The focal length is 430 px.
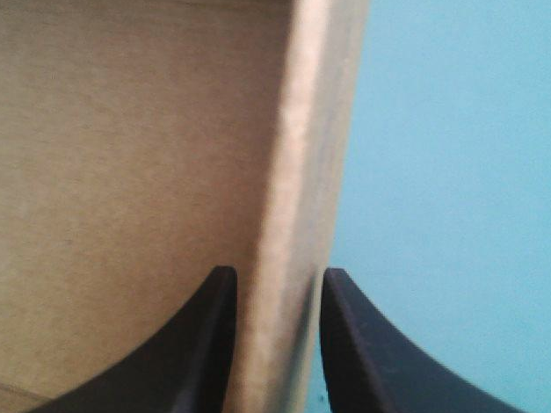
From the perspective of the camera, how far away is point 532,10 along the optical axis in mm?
274

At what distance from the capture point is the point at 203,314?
93 millimetres

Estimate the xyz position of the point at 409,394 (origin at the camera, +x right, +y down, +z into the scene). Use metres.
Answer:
(0.020, 0.028, 0.067)

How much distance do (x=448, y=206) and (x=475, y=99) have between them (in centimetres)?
6.9

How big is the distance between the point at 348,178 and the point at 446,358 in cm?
11.5

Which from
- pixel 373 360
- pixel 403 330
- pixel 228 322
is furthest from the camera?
pixel 403 330

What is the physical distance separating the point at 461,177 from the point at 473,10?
0.108 metres

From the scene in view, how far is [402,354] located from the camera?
0.080m

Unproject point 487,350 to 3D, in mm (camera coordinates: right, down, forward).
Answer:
(121, 82, 254)

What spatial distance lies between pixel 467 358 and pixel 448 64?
0.175m

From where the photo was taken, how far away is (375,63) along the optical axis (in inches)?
10.44

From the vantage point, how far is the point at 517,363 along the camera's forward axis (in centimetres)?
25.5

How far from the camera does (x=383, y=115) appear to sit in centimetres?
26.3

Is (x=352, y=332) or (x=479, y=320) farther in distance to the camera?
(x=479, y=320)

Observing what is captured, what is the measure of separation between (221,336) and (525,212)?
0.768ft

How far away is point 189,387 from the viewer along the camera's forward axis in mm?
67

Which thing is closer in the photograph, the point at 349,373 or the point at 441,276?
the point at 349,373

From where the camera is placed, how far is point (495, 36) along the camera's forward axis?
10.68 inches

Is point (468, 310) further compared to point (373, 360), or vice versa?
point (468, 310)

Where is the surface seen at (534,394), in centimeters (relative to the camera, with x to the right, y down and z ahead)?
(14.7, 10.7, 25.4)

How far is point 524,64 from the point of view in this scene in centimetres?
27.1

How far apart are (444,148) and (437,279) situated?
0.079 meters

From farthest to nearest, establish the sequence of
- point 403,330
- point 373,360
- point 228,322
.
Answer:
point 403,330 → point 228,322 → point 373,360
